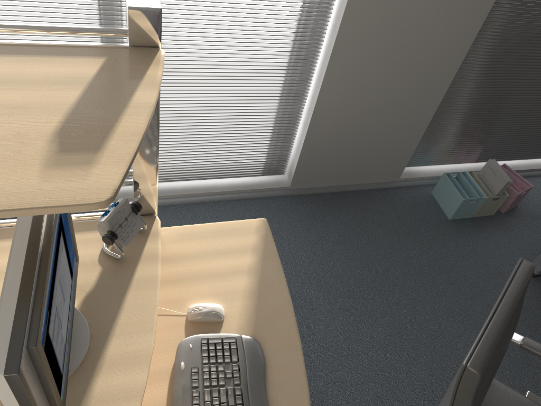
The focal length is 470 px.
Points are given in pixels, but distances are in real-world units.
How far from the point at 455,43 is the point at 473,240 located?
49.1 inches

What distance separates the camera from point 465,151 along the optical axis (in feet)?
10.7

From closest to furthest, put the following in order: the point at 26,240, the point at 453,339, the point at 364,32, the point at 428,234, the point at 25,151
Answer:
the point at 25,151
the point at 26,240
the point at 364,32
the point at 453,339
the point at 428,234

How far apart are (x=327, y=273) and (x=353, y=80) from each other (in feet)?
3.41

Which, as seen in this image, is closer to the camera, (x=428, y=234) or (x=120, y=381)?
(x=120, y=381)

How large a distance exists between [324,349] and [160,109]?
142cm

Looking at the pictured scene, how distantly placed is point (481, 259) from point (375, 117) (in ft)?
3.62

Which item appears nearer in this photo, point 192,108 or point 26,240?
point 26,240

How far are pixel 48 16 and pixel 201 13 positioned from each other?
1.99 ft

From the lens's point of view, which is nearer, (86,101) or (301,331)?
(86,101)

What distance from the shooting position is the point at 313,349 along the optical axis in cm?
226

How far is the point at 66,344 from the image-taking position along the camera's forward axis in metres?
1.06

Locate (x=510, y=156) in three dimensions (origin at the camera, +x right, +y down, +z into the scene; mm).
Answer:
(1778, -343, 3477)

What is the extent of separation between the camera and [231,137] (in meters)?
2.58

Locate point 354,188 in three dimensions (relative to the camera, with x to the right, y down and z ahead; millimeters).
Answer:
(555, -96, 3084)

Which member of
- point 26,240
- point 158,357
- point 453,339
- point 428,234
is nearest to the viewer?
point 26,240

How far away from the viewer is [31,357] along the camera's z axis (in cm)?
77

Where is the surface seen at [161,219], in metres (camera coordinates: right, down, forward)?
(-0.61, 0.09, 2.63)

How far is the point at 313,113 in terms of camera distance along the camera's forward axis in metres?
2.52

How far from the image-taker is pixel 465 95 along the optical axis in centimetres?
285

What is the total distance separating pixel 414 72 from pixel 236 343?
1796 millimetres

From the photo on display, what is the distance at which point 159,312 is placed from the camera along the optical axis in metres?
1.44

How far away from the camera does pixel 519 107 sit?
3.08m
